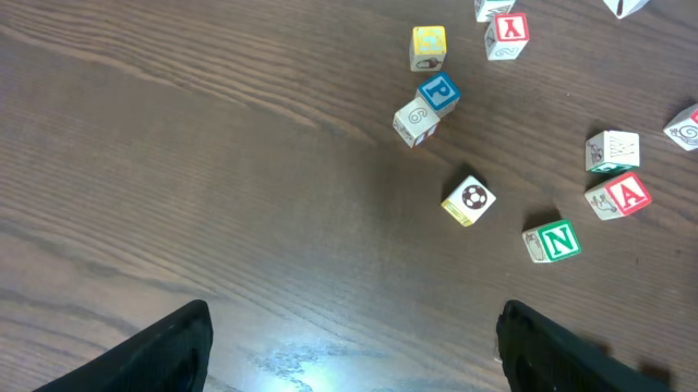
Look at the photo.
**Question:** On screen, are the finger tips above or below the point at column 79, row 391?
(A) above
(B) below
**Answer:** A

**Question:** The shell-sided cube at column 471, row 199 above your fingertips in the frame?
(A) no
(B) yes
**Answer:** B

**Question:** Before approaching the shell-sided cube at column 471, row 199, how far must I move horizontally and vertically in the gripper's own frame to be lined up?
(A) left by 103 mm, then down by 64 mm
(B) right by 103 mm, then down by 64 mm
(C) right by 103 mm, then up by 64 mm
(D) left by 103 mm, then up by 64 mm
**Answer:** B

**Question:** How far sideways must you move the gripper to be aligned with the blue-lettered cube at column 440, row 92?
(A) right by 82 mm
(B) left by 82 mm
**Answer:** A

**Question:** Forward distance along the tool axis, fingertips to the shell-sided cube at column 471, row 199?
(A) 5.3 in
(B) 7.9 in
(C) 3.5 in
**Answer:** B

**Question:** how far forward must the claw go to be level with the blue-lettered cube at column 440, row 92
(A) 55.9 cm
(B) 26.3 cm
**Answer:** B

